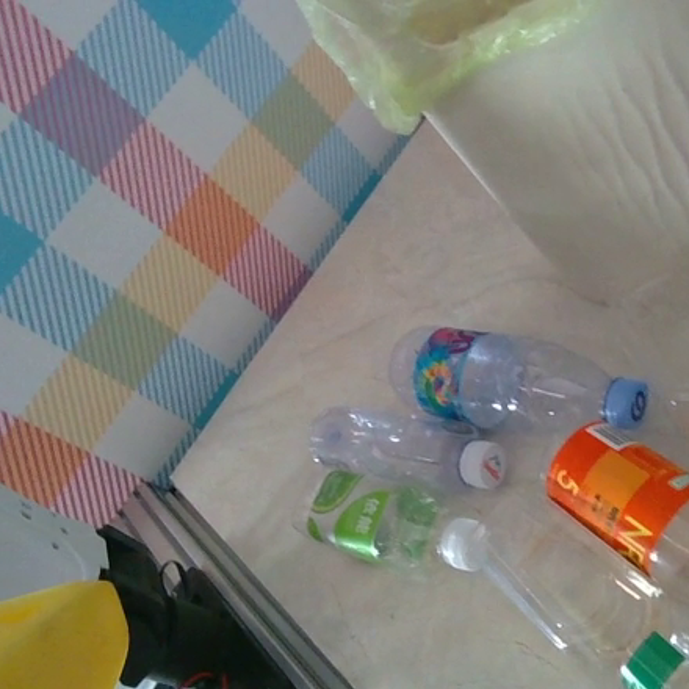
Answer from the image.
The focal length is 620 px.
Input: To tow the orange-labelled bottle @ (630, 501) over to the blue-labelled bottle @ (465, 378), which way should the robot drag it, left or right?
Output: Left
Input: Scanning this photo from bottom to top, which do you reach first, the orange-labelled bottle @ (630, 501) or the blue-labelled bottle @ (465, 378)?
Output: The orange-labelled bottle
Input: Reading the picture like a line of English text, which of the blue-labelled bottle @ (465, 378) or the orange-labelled bottle @ (630, 501) would you reach last?
Output: The orange-labelled bottle
Input: Viewing this image upside down (turned, not mirrored), which side of the green-labelled bottle @ (371, 519) is the white cap @ (481, 464) on, left or right?
Output: Left
Input: If the green-labelled bottle @ (371, 519) were in the middle of the frame, which direction, left or right, would the camera turn to put the white cap @ (481, 464) there instead?
Output: Right
